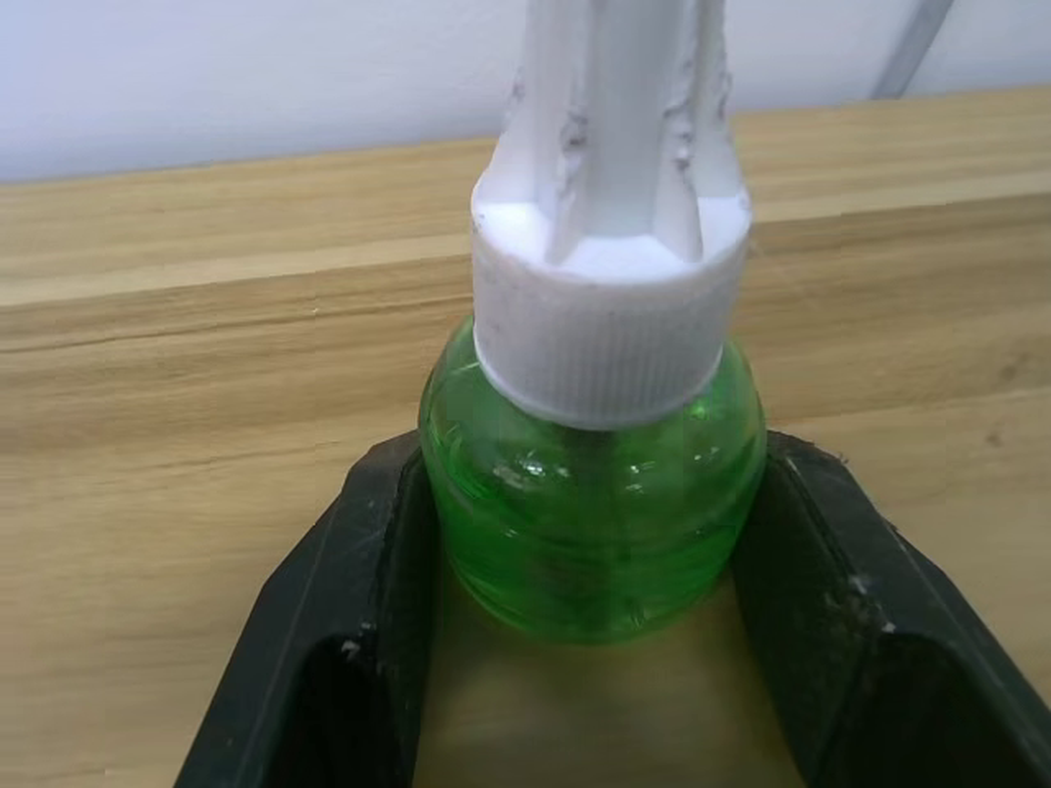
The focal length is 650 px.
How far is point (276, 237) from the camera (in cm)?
14.8
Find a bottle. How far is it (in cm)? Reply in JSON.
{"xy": [593, 430], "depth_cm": 6.2}
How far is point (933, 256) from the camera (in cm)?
14.3
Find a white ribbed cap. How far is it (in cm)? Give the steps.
Location: (611, 209)
Opposite edges: (473, 215), (749, 215)
Size in pixels = 749 - 473 = 276 px
Actual size: about 2.4 cm
Depth = focal length * actual size / size in pixels = 650 * 2.4 / 276 = 5.7 cm
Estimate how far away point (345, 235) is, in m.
0.148
